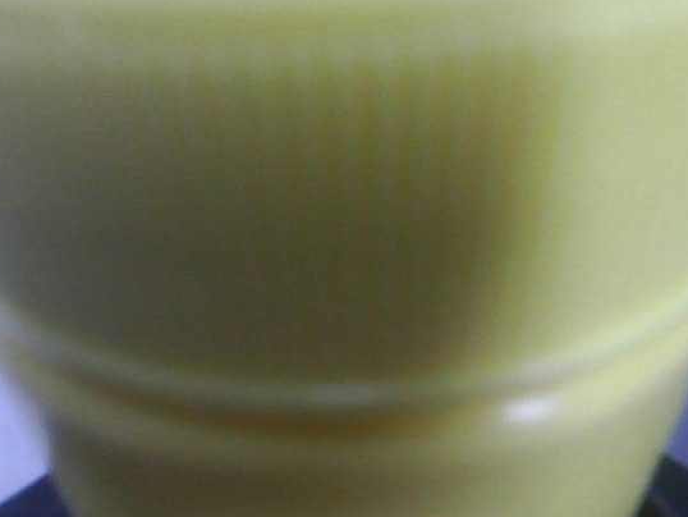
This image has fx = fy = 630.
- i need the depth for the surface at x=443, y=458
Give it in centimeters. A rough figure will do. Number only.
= 10
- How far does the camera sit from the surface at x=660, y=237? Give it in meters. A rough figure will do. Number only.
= 0.13
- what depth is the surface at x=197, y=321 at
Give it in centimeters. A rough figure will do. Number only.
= 8
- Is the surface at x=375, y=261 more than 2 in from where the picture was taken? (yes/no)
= yes
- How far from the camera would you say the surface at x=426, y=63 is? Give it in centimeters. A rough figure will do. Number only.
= 9
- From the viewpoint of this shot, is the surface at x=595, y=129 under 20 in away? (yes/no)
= yes
